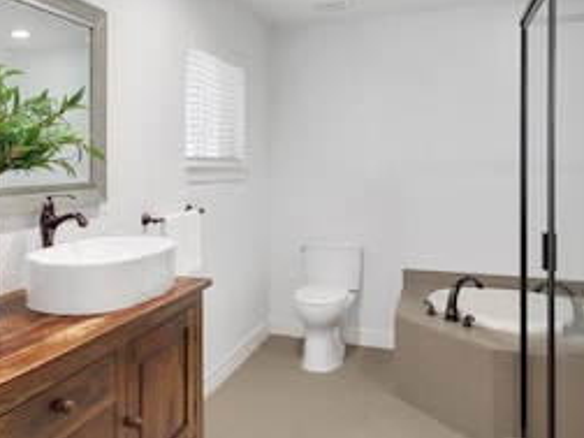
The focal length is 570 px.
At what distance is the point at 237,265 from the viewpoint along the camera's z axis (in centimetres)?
381

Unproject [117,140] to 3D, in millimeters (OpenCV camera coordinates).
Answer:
(-754, -338, 2312)

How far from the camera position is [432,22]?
13.2 feet

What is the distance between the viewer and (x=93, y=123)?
2103mm

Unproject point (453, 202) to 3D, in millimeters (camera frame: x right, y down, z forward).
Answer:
(1048, -137, 4121)

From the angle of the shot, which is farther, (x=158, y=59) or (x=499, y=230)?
(x=499, y=230)

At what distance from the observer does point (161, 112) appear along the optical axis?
268cm

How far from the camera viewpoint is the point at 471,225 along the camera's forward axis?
4088mm

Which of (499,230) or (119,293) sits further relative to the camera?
(499,230)

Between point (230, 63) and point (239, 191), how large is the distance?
2.76 feet

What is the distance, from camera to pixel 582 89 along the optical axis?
1.70 m

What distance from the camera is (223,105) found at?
3.48m

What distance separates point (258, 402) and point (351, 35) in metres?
2.59

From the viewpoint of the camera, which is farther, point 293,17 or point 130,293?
point 293,17

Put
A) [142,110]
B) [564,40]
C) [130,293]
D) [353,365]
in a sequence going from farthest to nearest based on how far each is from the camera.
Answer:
[353,365], [142,110], [564,40], [130,293]

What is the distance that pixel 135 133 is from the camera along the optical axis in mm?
2461

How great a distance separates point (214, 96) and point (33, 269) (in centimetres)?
206

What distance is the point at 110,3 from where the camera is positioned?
2219mm

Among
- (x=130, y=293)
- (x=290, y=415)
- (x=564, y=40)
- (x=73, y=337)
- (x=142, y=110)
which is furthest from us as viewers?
(x=290, y=415)

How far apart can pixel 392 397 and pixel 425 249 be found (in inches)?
45.1

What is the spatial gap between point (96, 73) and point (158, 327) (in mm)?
1039

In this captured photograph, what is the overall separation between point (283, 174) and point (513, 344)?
2054 millimetres

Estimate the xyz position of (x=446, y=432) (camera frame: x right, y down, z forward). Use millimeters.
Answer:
(711, 1024, 3047)
